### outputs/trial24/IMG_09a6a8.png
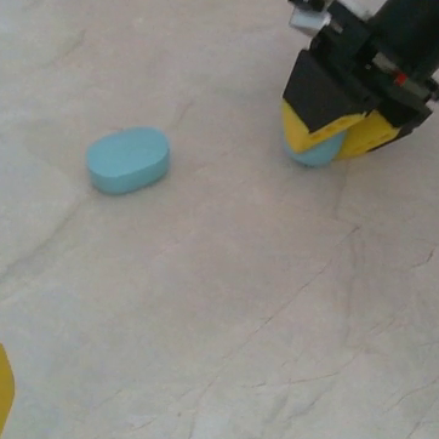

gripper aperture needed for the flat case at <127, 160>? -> 5.6 cm.
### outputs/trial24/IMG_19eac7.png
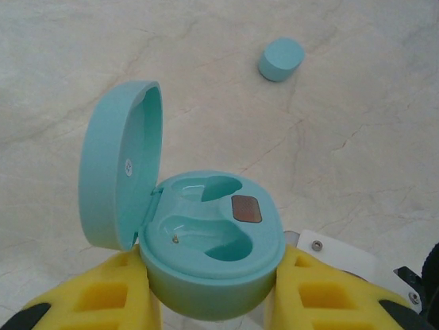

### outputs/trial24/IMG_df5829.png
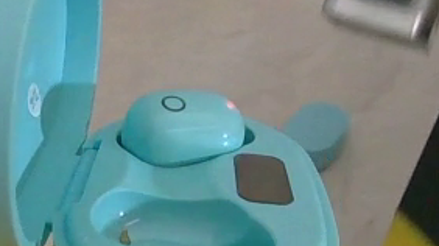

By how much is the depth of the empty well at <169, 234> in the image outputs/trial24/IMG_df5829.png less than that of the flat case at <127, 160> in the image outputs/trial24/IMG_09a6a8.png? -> 24.5 cm.
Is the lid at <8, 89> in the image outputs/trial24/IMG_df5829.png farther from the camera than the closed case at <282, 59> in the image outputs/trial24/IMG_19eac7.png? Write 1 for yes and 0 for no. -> 0
